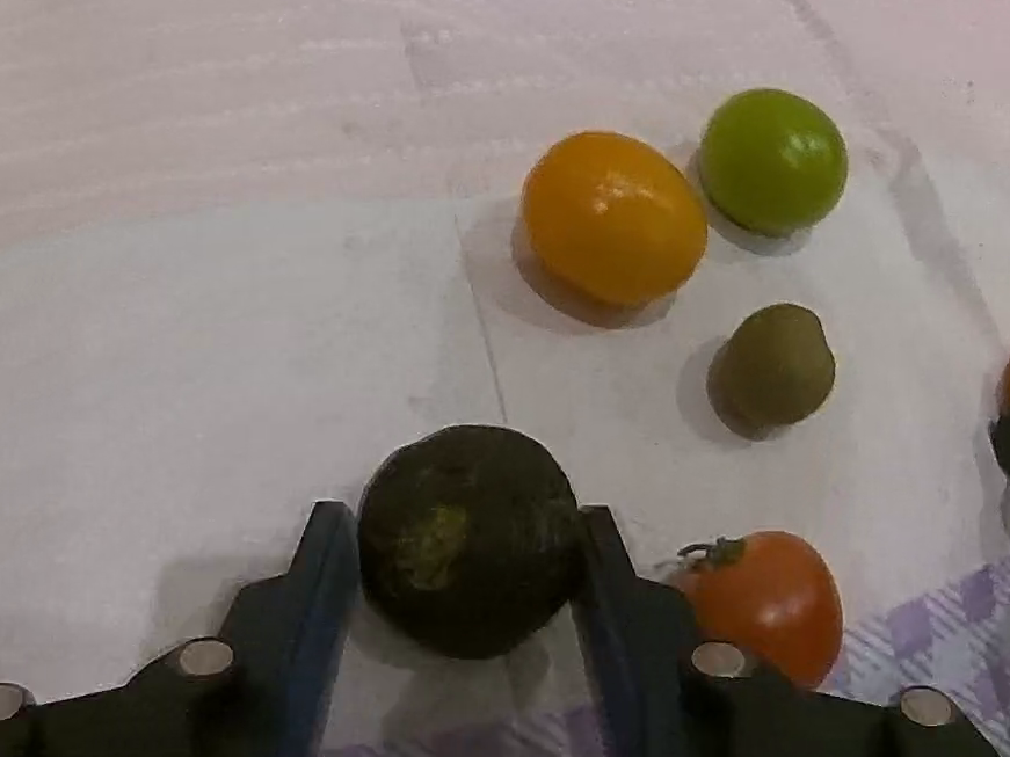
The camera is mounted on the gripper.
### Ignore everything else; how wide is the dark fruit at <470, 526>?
36 millimeters

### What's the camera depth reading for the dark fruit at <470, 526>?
108 millimeters

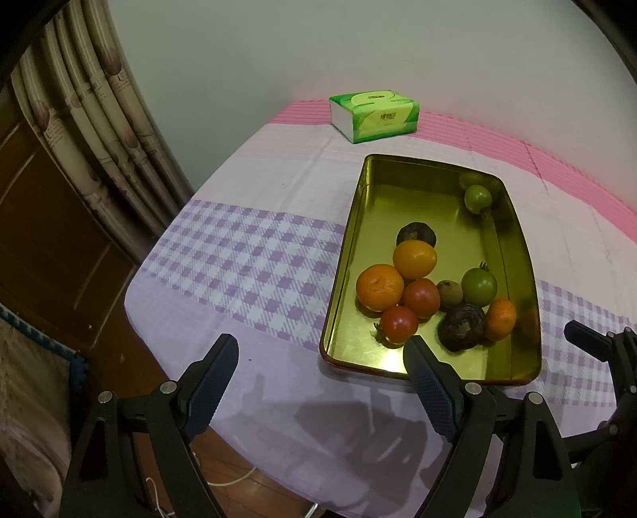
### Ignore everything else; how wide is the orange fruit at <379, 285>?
41 millimeters

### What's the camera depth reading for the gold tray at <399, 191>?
286 millimeters

